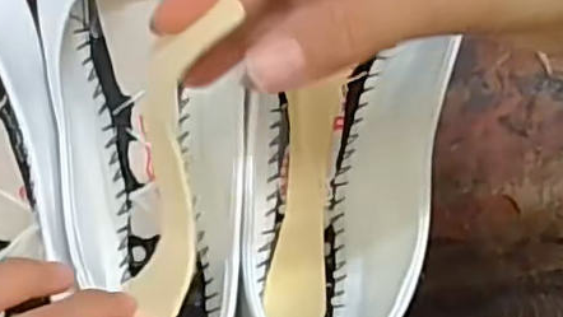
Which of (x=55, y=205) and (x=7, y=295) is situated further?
(x=55, y=205)

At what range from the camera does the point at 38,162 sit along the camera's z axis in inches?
12.32

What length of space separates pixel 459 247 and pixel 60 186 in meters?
0.184

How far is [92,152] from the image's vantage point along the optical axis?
0.340m

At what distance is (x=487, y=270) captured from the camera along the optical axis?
38.6cm

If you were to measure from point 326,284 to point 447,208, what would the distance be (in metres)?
0.067

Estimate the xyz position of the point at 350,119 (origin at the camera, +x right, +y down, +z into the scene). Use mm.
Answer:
(31, -18, 350)

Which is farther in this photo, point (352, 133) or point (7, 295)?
point (352, 133)

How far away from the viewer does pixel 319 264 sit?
1.135ft

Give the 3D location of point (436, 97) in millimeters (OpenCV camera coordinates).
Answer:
(65, -26, 329)

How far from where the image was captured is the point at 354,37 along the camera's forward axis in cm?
20.3

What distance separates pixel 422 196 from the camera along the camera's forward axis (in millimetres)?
322

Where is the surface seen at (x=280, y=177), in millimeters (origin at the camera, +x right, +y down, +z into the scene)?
(0, 9, 348)

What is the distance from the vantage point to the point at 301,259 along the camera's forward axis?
0.345 metres

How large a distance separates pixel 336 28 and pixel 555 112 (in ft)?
0.649

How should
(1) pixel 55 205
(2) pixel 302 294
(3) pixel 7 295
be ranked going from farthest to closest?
1. (2) pixel 302 294
2. (1) pixel 55 205
3. (3) pixel 7 295

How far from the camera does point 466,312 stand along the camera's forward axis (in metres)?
0.431

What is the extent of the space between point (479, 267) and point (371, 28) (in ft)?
0.695

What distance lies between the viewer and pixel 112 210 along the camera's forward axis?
34.2cm

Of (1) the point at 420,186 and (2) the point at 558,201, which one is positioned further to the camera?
(2) the point at 558,201

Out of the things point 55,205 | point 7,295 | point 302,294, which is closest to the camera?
point 7,295

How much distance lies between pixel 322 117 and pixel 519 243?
0.383ft
